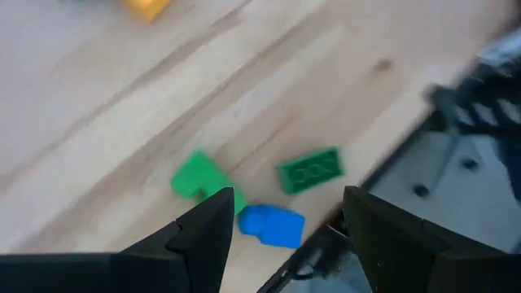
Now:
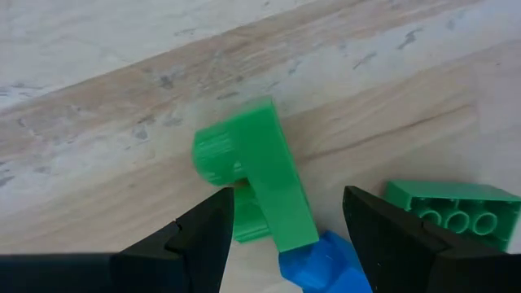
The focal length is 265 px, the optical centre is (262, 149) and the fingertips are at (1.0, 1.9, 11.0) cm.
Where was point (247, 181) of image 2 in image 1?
[204, 192]
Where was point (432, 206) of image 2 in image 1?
[300, 167]
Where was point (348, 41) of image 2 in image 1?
[226, 108]
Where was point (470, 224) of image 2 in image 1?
[323, 169]
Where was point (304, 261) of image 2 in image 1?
[246, 219]
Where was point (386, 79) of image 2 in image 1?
[251, 117]
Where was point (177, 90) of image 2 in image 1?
[154, 161]
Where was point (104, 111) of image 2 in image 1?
[119, 187]
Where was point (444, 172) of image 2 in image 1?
[304, 149]
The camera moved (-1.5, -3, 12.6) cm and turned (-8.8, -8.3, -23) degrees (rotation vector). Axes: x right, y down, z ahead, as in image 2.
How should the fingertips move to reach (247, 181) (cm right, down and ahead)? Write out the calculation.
Same point in image 1: (204, 192)
Lens distortion: small
Corrected for the turn = (204, 192) rotated by (8.8, 8.3, 23) degrees = (239, 134)
Parallax in y = 134 − 181 = -47 px
Pixels from centre = 134 − 149 = -15 px
Depth = (focal length × move down − pixels from centre × move ahead) ÷ parallax = (265 × (-3) − (-15) × 12.6) ÷ (-47) = (-795 − (-189)) ÷ (-47) = -606 ÷ (-47) = 12.9 cm
Right of the camera = (x − centre x) × depth ÷ focal length = (247 − 262) × 12.9 ÷ 265 = -0.7 cm
Down from the camera = (y − centre y) × depth ÷ focal length = (181 − 149) × 12.9 ÷ 265 = 1.6 cm
From the fingertips = (right, down, depth) − fingertips = (-0.7, 1.6, 12.9) − (1.0, 1.9, 11.0) = (-1.7, -0.3, 1.9) cm
Between the fingers? no
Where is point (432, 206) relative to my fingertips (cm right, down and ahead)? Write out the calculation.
Same point in image 1: (300, 167)
Lens distortion: small
Corrected for the turn = (300, 167) rotated by (8.8, 8.3, 23) degrees = (337, 149)
Parallax in x = 337 − 432 = -95 px
Pixels from centre = 337 − 262 = 75 px
Depth = (focal length × move right − pixels from centre × move ahead) ÷ parallax = (265 × (-1.5) − 75 × 12.6) ÷ (-95) = (-397.5 − 945) ÷ (-95) = -1342.5 ÷ (-95) = 14.1 cm
Right of the camera ≈ 9.2 cm
Down from the camera ≈ 3.1 cm
From the fingertips = (right, down, depth) − fingertips = (9.2, 3.1, 14.1) − (1.0, 1.9, 11.0) = (8.2, 1.2, 3.1) cm
Between the fingers? no
